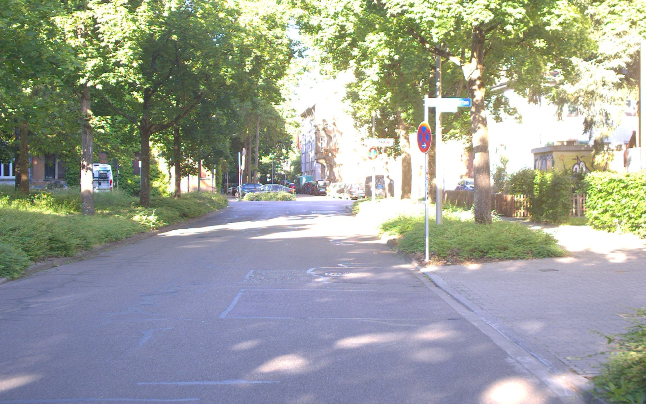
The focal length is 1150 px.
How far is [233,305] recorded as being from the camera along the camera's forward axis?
14631mm

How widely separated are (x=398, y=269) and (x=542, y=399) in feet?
41.8

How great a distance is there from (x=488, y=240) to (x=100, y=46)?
16.5 metres

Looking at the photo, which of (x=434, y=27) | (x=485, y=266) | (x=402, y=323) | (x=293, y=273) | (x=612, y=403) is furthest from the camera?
(x=434, y=27)

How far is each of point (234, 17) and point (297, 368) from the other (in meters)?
32.9

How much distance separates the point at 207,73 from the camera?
4143 centimetres

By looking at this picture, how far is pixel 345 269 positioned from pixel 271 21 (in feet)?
71.3

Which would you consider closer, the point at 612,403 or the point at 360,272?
the point at 612,403

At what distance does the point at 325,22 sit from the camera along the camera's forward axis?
32.2 metres

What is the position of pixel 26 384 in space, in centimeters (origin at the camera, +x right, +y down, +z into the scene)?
(-227, 143, 891)

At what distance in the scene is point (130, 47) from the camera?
113 ft

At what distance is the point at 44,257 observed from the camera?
22.0 m

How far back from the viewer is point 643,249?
23.4 metres

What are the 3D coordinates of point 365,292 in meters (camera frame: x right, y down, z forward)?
(0.63, 1.34, 16.45)

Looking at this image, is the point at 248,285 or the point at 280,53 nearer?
the point at 248,285

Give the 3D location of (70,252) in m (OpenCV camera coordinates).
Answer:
(-5.26, 1.15, 24.26)

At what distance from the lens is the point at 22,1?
2267cm

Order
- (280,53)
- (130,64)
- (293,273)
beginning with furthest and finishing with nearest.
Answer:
(280,53) → (130,64) → (293,273)

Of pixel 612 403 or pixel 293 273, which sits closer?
pixel 612 403

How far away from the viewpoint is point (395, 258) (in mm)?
24185

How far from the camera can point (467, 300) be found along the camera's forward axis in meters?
15.6

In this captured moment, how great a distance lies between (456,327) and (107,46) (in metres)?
24.3

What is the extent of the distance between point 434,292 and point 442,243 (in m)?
5.68
